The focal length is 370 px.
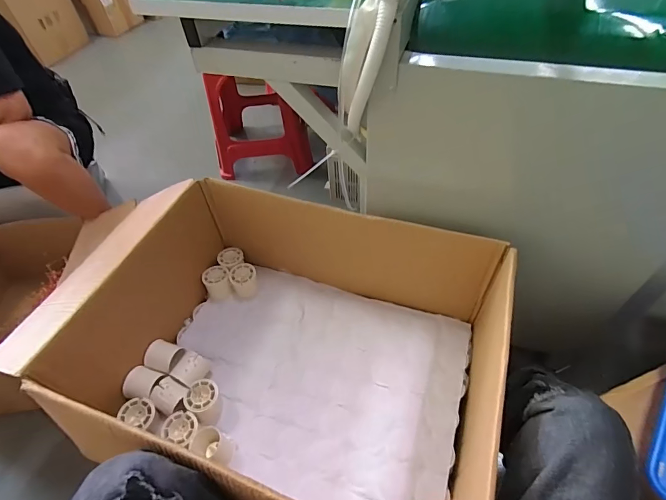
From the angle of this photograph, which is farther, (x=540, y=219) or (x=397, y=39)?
(x=540, y=219)

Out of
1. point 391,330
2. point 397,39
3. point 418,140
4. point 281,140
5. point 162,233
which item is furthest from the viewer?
point 281,140

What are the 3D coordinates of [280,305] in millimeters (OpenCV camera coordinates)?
(-110, 117, 778)

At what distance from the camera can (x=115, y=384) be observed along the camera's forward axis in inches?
24.47

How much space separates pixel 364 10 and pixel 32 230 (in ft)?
4.24

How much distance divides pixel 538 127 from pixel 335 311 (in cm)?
52.9

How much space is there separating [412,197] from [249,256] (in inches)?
15.80

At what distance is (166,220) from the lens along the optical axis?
0.66 m

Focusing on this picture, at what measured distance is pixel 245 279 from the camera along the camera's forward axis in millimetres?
783

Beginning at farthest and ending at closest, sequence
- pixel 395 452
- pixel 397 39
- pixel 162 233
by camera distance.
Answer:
pixel 162 233 → pixel 395 452 → pixel 397 39

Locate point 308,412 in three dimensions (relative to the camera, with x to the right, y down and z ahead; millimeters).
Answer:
(-42, 283, 648)

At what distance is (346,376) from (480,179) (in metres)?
0.50

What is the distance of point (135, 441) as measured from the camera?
0.42 m

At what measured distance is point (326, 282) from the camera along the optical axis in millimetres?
817

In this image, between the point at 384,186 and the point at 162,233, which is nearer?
the point at 162,233

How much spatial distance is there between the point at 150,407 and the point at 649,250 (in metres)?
0.85

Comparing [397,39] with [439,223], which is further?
[439,223]

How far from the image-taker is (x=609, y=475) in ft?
1.19

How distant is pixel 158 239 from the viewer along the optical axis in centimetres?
65.4

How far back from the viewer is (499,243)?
0.58m

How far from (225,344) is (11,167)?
61.0 centimetres

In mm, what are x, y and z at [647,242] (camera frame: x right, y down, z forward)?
(507, -13, 596)

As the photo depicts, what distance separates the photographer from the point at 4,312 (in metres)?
1.12
